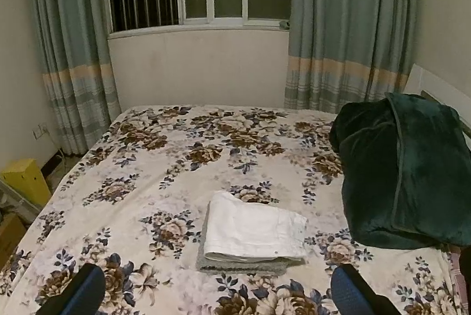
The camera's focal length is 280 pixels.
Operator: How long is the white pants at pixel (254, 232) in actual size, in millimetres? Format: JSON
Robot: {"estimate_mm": 290}
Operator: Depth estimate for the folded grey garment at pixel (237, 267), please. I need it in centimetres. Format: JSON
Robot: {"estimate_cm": 74.1}
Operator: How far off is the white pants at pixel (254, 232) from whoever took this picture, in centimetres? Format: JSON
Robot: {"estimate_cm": 75.6}
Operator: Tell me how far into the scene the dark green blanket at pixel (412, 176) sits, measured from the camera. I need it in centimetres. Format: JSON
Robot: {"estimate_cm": 74.3}
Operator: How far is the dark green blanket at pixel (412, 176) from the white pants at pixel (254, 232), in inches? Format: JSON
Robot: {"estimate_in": 22.0}
